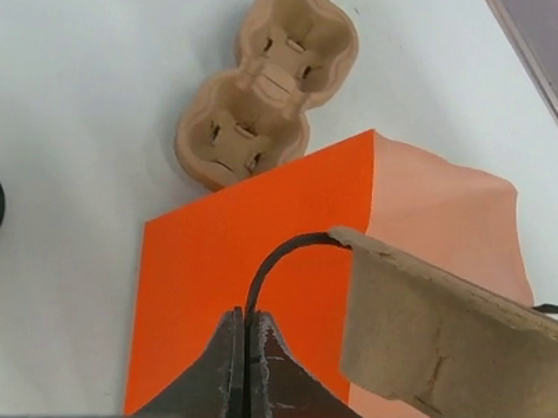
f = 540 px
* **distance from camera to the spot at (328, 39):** 53.5 cm
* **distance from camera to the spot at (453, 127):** 62.4 cm
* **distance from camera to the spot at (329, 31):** 53.1 cm
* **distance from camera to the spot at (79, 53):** 49.6 cm
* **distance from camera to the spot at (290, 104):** 49.5 cm
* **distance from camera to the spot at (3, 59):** 47.2 cm
